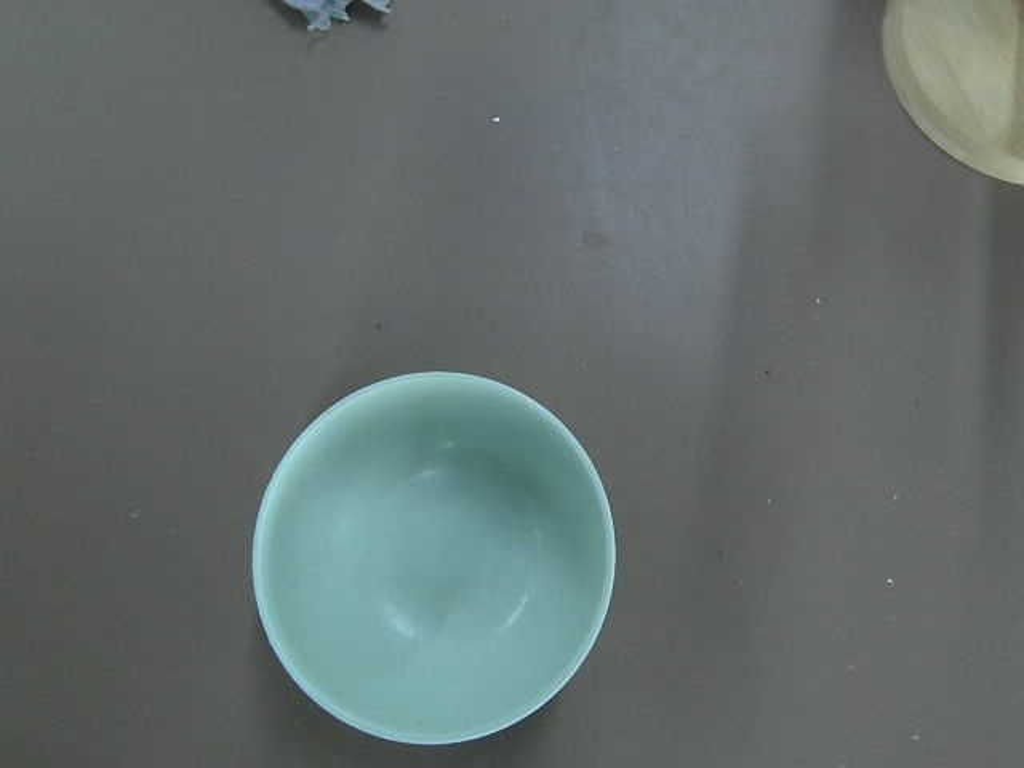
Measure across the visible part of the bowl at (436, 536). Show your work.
True size ≈ 13.4 cm
Edge pixels: (253, 558), (613, 558)
Size in the image = 613 − 253 = 360 px
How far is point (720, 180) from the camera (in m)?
0.367
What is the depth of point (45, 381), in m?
0.346
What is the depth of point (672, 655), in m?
0.320
